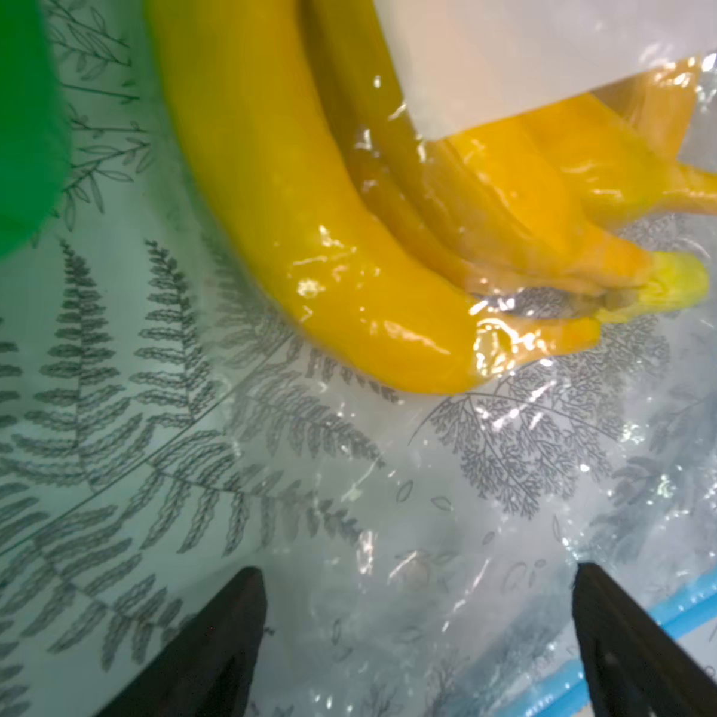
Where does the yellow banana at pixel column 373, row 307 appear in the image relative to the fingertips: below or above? Above.
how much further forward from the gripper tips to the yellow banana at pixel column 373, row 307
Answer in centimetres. 2.3 centimetres.
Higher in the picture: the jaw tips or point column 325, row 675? The jaw tips.
